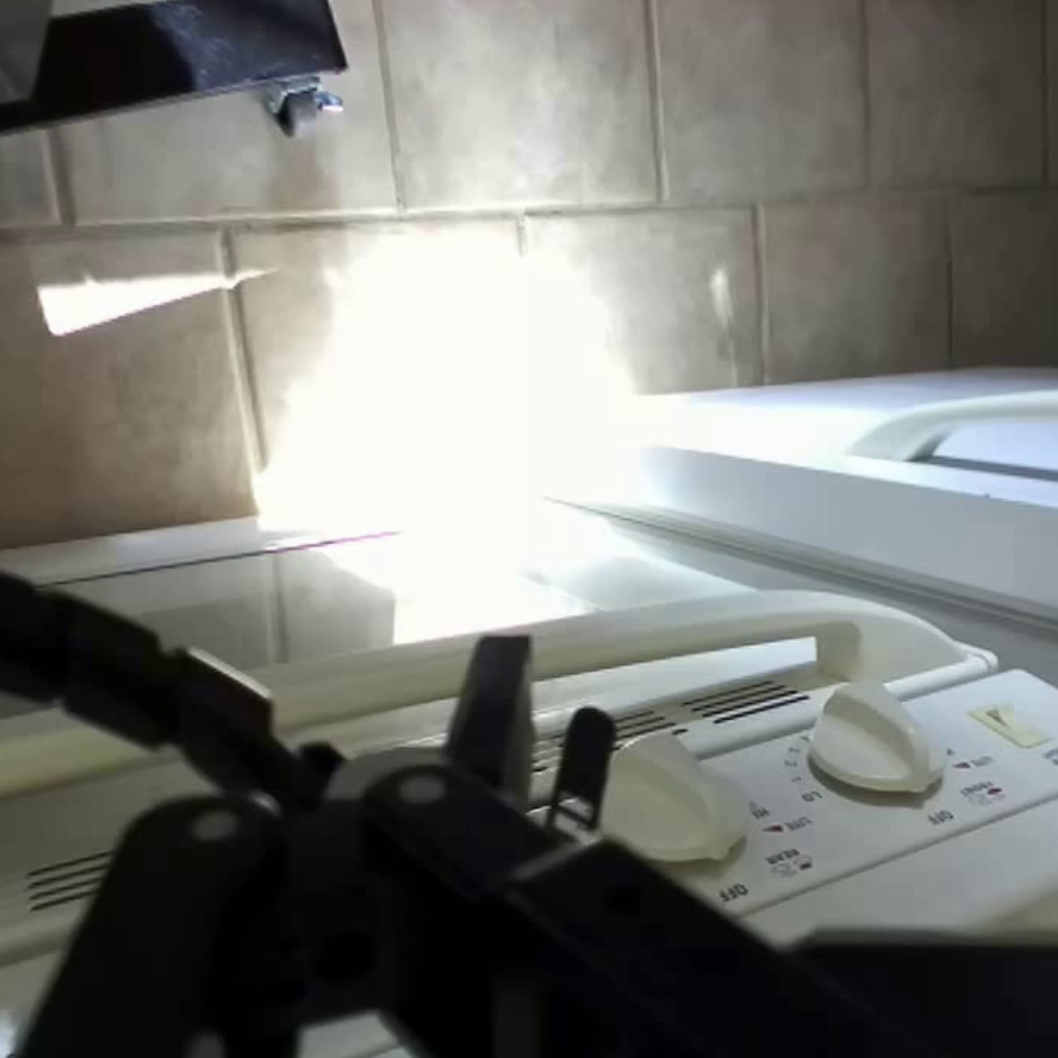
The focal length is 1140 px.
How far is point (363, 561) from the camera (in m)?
1.02
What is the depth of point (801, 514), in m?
0.70
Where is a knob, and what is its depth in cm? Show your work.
Pixel: (868, 750)
Opposite edges: (826, 702), (915, 791)
Apparent size = √((915 - 826)² + (791 - 702)²) = 126 px
True size ≈ 4.7 cm
Depth = focal length · true size / apparent size = 1140 · 4.7 / 126 = 42.5 cm
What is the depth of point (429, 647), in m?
0.42
